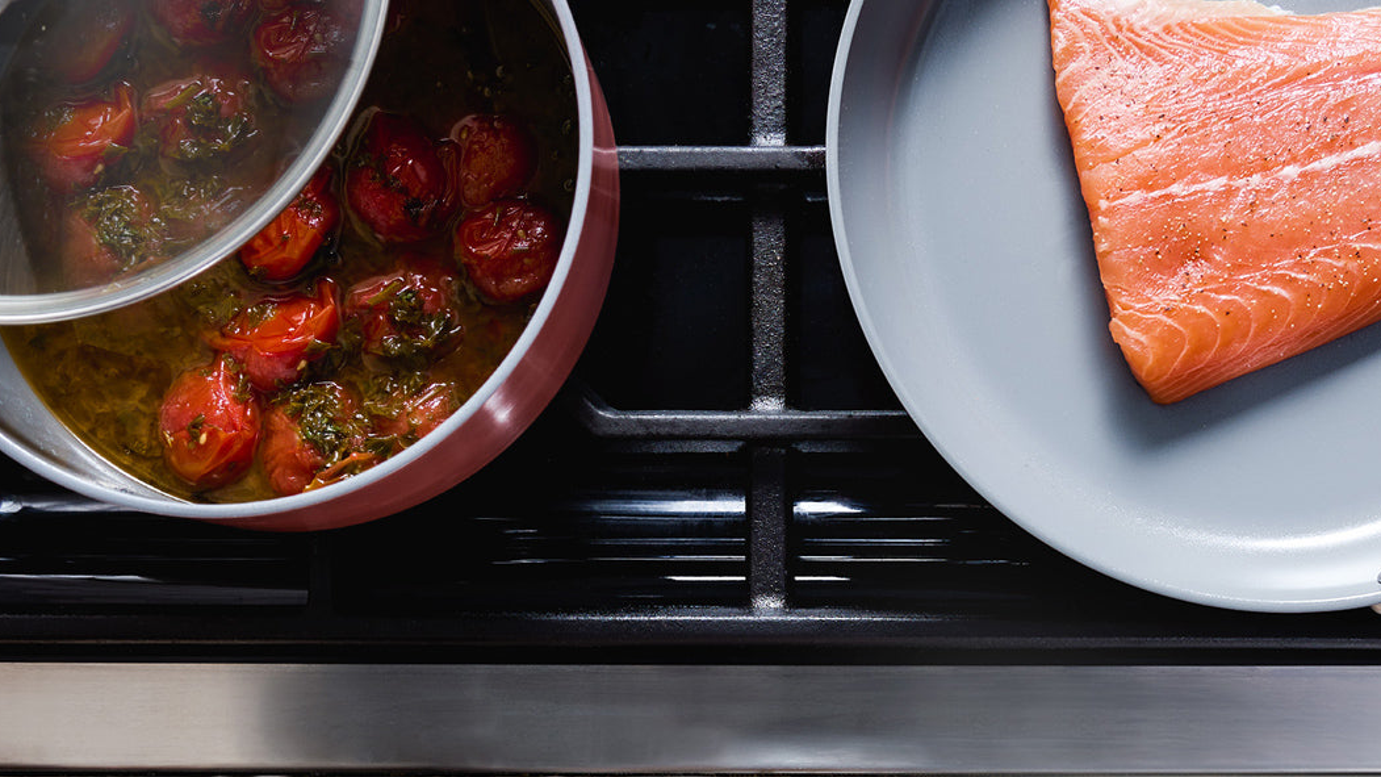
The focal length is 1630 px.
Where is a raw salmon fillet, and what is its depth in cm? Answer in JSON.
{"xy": [1275, 170], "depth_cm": 58.2}
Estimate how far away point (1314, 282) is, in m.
0.569
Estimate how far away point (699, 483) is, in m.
0.611
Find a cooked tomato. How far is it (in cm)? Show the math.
Position in the image: (210, 425)
Opposite edges: (204, 489), (218, 358)
Size in the image = √((218 − 204)² + (489 − 358)²) = 132 px
Actual size ≈ 4.3 cm
Depth = focal length × actual size ÷ size in the image = 1630 × 4.3 ÷ 132 = 53.1 cm
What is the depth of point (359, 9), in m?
0.466
